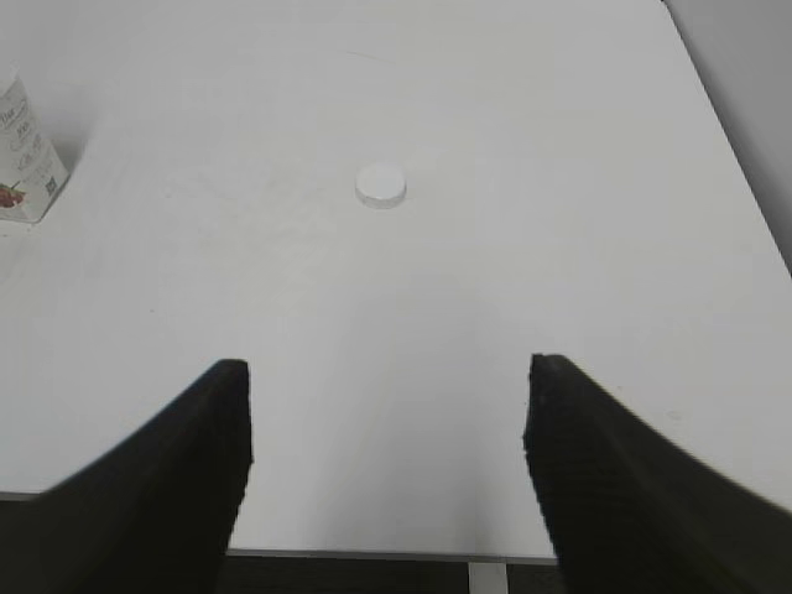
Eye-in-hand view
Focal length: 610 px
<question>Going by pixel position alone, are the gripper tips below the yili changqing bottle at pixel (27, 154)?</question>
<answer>Yes.</answer>
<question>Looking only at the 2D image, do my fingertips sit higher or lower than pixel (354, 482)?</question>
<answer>Higher.</answer>
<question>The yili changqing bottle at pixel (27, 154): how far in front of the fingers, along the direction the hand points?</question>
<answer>0.312 m.</answer>
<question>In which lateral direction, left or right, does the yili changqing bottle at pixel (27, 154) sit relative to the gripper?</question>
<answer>Left.</answer>
